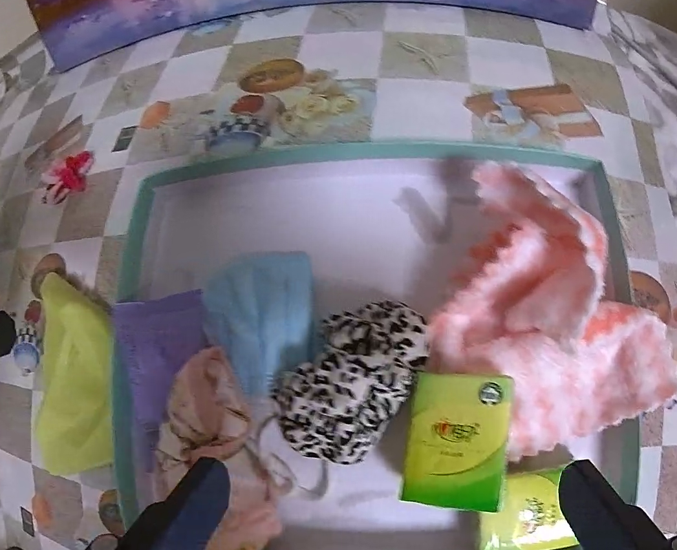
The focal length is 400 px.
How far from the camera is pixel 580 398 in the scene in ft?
0.573

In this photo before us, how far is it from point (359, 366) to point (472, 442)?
0.200ft

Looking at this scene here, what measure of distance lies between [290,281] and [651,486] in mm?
255

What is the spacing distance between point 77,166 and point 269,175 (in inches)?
7.41

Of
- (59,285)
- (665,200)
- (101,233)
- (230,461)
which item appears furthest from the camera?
(101,233)

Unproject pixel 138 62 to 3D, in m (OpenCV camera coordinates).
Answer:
(-0.212, -0.229, 0.334)

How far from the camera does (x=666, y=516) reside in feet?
0.501

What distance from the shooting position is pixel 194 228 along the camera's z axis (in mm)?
254

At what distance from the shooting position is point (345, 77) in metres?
0.277

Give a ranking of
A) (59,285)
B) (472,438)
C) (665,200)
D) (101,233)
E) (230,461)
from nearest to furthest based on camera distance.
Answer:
1. (472,438)
2. (230,461)
3. (665,200)
4. (59,285)
5. (101,233)

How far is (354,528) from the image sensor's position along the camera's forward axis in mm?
186

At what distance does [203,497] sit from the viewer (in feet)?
0.271

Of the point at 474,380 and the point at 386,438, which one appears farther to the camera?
the point at 386,438

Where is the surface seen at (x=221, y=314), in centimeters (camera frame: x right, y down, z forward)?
(-6.4, 2.0, 20.9)

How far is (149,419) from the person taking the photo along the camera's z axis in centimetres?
20.2

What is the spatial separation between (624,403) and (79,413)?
0.345 m

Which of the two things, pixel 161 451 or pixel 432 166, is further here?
pixel 432 166

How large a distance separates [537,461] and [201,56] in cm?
41.2

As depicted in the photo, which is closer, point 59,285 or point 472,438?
point 472,438

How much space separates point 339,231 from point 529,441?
0.161 m

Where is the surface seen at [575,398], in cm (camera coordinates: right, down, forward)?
(12.5, 6.2, 17.5)

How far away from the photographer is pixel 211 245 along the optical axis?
248 mm

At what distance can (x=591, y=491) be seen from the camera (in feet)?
0.225
